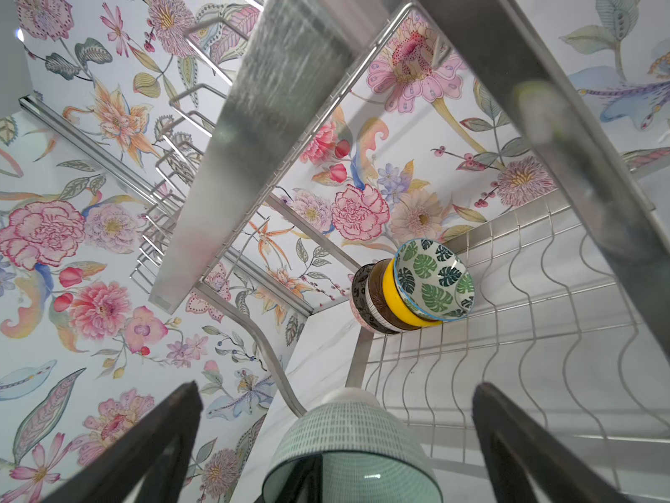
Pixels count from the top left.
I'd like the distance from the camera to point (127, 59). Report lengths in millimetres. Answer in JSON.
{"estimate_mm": 534}
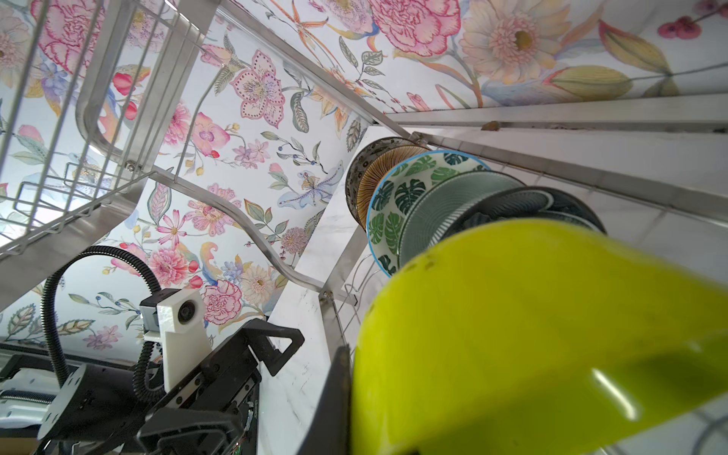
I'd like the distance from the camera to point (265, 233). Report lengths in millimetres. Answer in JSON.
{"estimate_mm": 822}
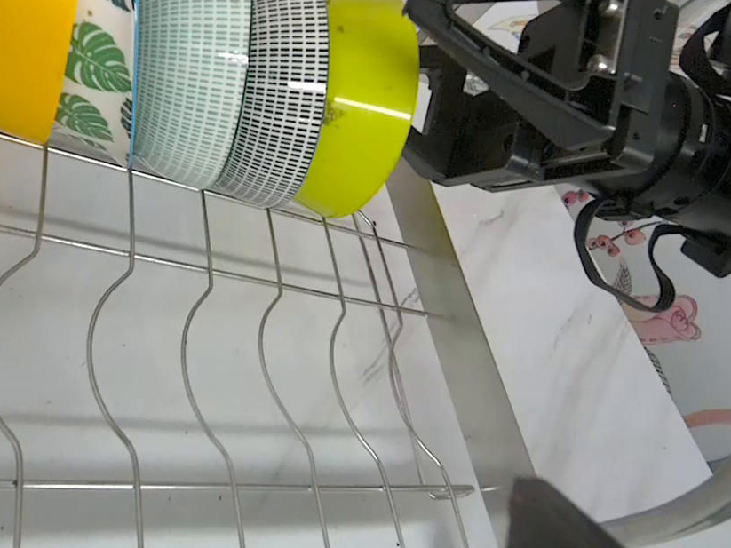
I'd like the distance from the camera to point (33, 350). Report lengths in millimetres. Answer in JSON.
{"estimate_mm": 222}
